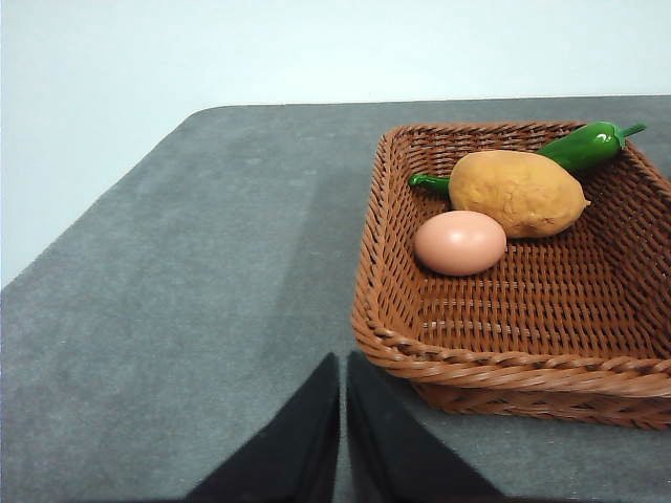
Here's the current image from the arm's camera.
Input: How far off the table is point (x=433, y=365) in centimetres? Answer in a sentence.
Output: It's 5.9 cm up.
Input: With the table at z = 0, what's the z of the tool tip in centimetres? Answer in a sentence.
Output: I'd estimate 11.4 cm.
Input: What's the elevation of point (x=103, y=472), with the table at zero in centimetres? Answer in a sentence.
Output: It's 0.0 cm up.
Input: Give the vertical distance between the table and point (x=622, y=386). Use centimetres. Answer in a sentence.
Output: It's 5.8 cm up.
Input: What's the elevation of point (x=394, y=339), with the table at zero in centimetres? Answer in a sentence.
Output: Its height is 6.1 cm.
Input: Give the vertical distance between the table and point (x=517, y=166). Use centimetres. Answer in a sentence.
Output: It's 6.9 cm up.
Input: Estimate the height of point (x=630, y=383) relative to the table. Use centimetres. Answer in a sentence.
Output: It's 5.9 cm up.
